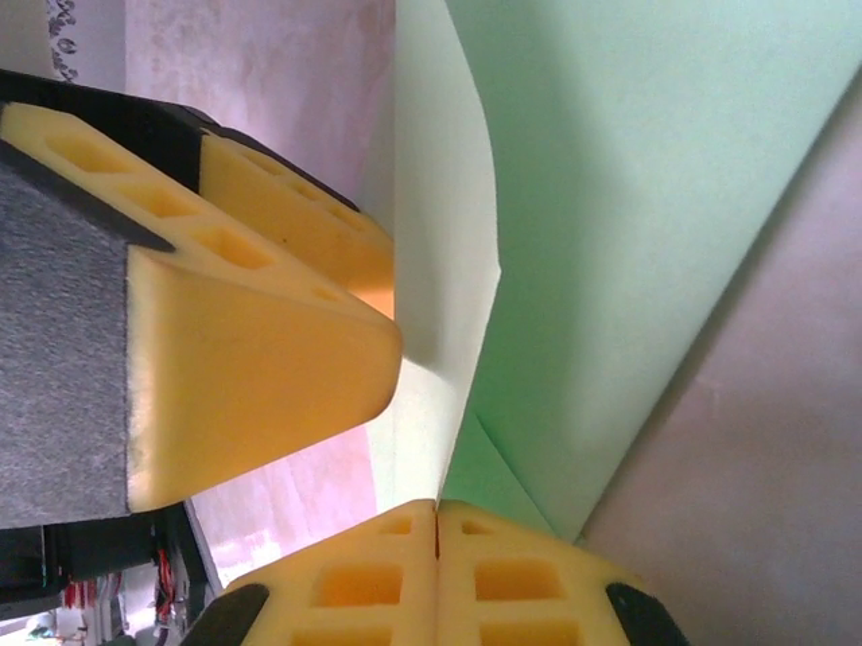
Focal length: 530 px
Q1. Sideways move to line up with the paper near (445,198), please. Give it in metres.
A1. right by 0.002 metres

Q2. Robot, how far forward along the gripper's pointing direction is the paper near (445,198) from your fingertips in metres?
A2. 0.036 metres

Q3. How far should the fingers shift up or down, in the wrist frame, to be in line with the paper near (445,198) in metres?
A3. up by 0.050 metres

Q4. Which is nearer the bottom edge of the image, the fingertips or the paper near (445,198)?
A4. the fingertips

